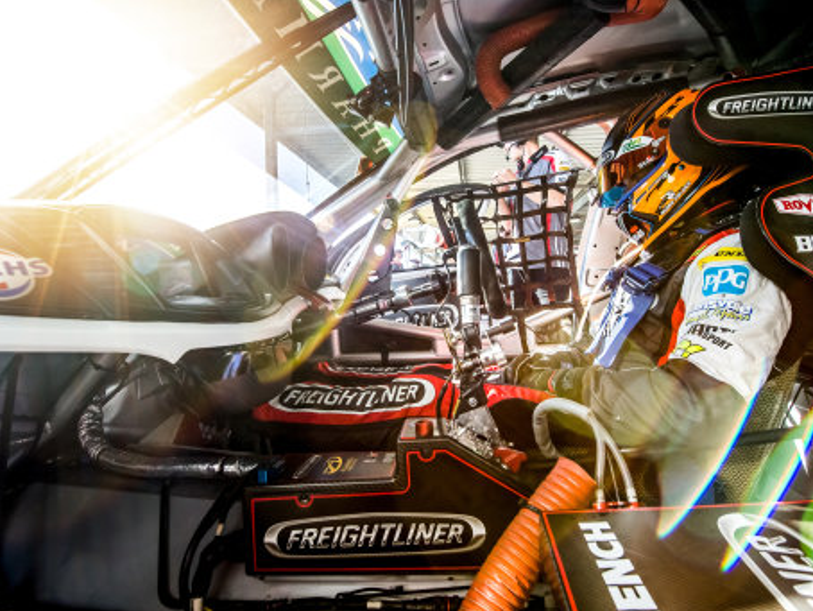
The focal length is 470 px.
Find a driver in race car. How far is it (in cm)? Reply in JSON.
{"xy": [674, 305], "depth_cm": 87.1}
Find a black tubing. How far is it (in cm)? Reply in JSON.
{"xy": [153, 463], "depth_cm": 77.4}
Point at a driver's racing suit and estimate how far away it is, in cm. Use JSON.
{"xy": [679, 355], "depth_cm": 72.6}
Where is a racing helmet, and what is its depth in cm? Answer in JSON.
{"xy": [656, 169], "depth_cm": 97.1}
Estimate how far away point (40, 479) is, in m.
0.806
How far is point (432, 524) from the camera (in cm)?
72.0
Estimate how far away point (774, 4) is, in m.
1.133
